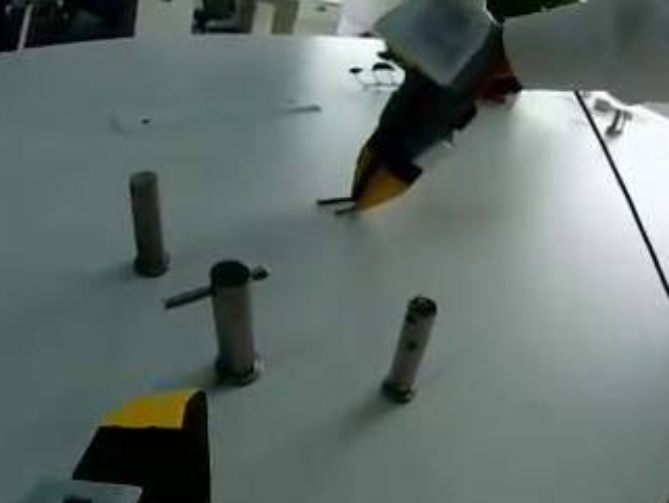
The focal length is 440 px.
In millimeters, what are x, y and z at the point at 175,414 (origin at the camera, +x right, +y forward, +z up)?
(-41, 98, -40)

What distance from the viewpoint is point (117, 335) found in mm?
232

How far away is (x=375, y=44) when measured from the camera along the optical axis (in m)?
1.244

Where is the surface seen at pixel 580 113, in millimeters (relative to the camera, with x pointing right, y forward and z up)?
(635, 975, 362)

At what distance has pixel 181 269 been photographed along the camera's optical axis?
0.290 m

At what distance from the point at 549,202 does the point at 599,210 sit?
7.3 cm

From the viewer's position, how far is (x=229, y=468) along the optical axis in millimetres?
181

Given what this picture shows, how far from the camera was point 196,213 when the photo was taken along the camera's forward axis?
0.347 metres

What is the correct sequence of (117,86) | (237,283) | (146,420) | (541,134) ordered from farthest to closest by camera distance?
1. (541,134)
2. (117,86)
3. (237,283)
4. (146,420)

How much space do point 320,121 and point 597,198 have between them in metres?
0.382

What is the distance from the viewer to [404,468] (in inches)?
7.50

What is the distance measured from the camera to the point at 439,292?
0.999 feet

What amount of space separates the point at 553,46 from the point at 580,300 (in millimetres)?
201

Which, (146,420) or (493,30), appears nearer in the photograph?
(146,420)

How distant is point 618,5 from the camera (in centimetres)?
20.8

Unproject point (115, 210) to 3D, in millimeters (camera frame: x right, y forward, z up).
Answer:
(-184, 330, 27)

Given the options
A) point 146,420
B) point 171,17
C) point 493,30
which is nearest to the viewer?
point 146,420

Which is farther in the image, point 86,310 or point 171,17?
point 171,17

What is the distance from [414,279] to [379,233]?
6.1 cm

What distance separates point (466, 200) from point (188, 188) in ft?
0.899

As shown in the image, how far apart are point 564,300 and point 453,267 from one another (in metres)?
0.093

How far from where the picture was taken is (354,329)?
0.266 m

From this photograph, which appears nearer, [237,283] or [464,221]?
[237,283]
